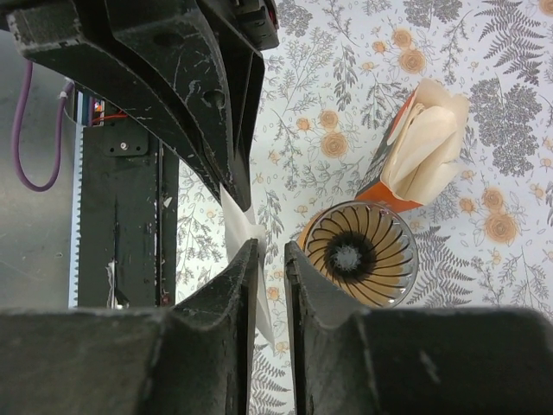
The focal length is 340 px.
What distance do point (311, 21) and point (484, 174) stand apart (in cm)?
35.3

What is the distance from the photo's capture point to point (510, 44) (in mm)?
518

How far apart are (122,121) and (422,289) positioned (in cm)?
50.2

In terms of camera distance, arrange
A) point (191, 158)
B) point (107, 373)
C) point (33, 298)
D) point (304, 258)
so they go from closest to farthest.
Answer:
point (107, 373) < point (304, 258) < point (191, 158) < point (33, 298)

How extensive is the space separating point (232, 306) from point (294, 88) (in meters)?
0.488

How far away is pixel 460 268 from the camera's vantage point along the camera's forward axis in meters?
0.474

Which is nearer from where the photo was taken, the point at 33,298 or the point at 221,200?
the point at 221,200

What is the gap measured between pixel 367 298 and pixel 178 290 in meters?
0.271

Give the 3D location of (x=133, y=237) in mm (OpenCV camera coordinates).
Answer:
(-206, 42, 492)

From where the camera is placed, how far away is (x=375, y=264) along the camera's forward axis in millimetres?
368

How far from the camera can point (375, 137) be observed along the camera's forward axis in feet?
1.656

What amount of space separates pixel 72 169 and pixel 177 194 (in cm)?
16.7

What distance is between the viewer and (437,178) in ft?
1.210

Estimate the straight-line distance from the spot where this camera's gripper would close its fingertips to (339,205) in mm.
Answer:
188

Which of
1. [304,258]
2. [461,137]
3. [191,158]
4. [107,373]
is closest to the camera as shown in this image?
[107,373]

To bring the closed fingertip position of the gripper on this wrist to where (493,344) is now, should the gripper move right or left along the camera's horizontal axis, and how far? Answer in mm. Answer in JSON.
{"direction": "right", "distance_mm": 23}

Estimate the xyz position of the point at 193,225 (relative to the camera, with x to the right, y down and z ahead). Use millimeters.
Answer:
(-118, 24, 495)

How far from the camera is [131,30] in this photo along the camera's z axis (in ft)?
0.269

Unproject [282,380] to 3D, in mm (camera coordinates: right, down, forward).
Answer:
(11, 236, 461)

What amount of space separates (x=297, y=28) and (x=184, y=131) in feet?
1.572

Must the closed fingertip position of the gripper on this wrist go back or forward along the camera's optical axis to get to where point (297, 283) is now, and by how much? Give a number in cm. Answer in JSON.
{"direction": "back", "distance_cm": 5.2}

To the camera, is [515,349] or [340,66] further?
[340,66]

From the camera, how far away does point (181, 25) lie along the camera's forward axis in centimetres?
8.2

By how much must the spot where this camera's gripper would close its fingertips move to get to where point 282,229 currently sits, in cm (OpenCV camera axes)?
(1.4, 1.2, 34.0)

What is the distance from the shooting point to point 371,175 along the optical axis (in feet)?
1.413

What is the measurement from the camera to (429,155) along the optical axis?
0.399 m

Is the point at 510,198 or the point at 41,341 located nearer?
the point at 41,341
